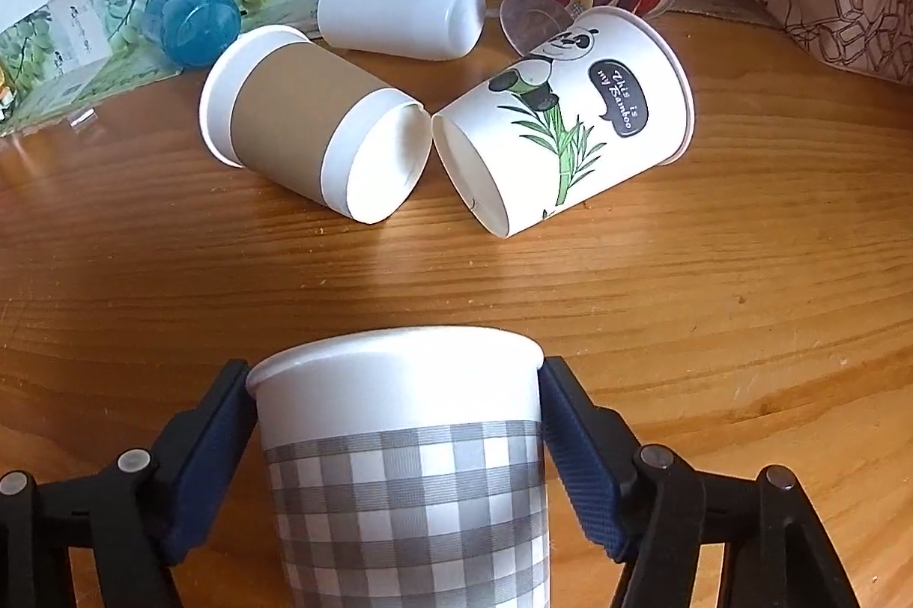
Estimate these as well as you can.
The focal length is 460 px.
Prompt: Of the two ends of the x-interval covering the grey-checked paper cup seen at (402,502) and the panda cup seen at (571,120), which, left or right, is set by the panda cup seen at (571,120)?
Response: right

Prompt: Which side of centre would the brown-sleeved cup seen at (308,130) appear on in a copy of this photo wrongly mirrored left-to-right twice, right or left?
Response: left

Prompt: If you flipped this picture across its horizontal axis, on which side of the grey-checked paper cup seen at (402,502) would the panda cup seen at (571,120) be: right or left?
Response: right

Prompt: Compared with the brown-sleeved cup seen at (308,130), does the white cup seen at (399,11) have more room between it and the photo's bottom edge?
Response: yes

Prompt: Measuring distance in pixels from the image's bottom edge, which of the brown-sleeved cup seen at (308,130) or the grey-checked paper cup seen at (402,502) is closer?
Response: the grey-checked paper cup

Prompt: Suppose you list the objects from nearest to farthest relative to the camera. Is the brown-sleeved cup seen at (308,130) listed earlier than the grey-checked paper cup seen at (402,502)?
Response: no

